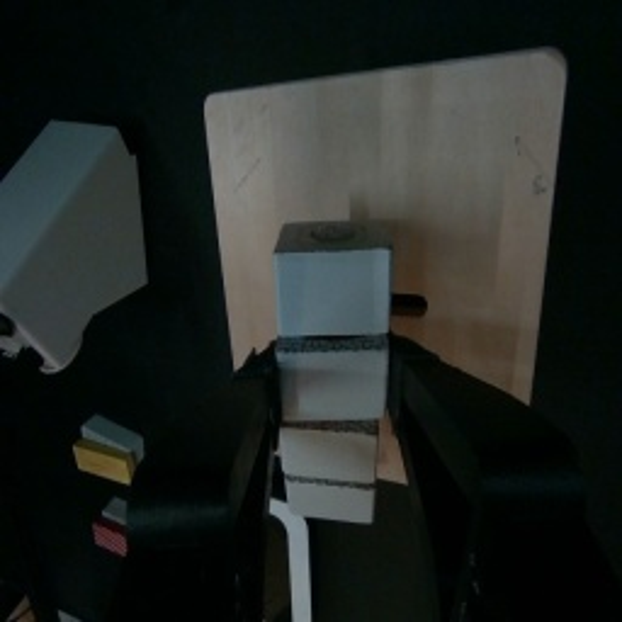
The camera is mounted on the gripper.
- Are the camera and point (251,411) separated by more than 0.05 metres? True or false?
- True
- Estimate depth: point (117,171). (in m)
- 0.303 metres
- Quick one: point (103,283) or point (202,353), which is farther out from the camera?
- Point (202,353)
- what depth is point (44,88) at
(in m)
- 0.326 metres
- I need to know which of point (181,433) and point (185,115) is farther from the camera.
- Point (185,115)
